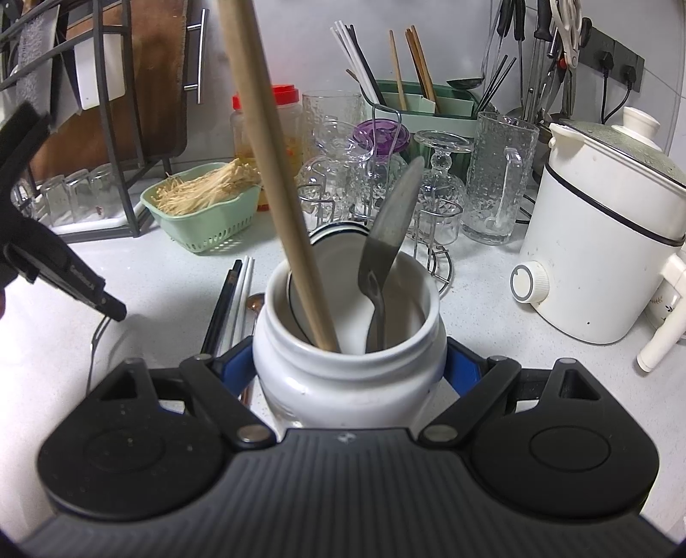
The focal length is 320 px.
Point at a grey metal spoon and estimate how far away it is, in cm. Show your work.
Pixel: (390, 241)
Endpoints: (364, 245), (398, 253)
Size in pixels = √((398 - 364)² + (253 - 245)²) = 35 px
Real size ≈ 1.1 cm
Depth = focal length × real size / size in pixels = 320 × 1.1 / 35 = 10.1 cm
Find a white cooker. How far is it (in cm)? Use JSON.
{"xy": [600, 258], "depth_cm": 19.5}
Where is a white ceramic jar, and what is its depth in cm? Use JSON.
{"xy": [347, 378], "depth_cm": 8.5}
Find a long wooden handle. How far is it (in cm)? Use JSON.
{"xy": [279, 172], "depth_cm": 5.9}
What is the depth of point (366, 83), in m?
0.337
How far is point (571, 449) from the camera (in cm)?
4.3
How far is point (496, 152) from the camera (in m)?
0.302
